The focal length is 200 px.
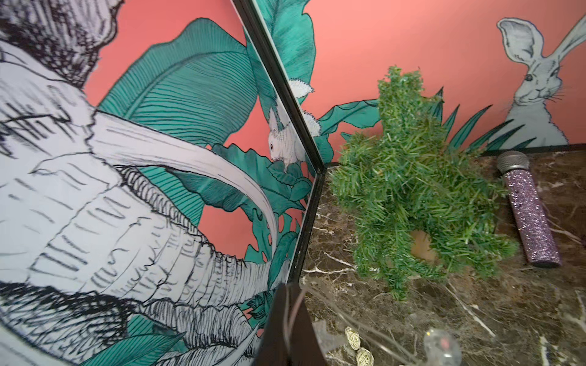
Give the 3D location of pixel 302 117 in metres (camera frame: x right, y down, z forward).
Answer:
(0.045, -0.180, 0.660)

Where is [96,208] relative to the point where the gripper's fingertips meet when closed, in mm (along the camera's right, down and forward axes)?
(-223, -17, 144)

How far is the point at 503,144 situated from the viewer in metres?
0.530

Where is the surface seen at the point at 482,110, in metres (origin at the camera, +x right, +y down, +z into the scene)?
(0.467, -0.150, 0.491)

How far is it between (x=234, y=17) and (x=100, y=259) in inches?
19.39

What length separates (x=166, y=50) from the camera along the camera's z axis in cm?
31.9

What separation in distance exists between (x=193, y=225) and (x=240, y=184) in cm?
13.0

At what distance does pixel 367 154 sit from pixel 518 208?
0.366m

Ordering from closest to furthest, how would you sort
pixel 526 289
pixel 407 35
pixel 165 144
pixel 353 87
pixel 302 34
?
pixel 165 144 → pixel 526 289 → pixel 407 35 → pixel 302 34 → pixel 353 87

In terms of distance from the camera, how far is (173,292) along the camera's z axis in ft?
1.029

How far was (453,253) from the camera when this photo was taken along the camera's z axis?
0.271m

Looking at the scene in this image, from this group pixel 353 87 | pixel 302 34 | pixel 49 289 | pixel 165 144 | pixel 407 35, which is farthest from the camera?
pixel 353 87

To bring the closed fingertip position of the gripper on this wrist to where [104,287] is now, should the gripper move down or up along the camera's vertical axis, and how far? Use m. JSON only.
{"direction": "down", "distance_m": 0.073}

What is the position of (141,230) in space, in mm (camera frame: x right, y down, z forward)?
(-199, 67, 279)

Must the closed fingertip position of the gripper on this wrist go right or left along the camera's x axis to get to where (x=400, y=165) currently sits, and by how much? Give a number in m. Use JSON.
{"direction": "right", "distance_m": 0.133}

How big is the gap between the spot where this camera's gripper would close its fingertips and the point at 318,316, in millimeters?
451

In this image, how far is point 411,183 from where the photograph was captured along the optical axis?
24.4cm

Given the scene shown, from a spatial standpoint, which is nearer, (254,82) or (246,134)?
(246,134)

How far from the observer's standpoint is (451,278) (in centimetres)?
40.5

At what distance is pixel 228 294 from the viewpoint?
1.344 feet

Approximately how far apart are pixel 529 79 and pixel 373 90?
11.77 inches

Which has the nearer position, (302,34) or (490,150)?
(302,34)

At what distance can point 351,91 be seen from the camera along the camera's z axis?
55.7 cm

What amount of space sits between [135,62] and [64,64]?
75 mm

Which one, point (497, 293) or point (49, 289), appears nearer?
point (49, 289)

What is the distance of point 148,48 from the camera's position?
11.65 inches

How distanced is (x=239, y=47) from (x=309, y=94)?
22.2 centimetres
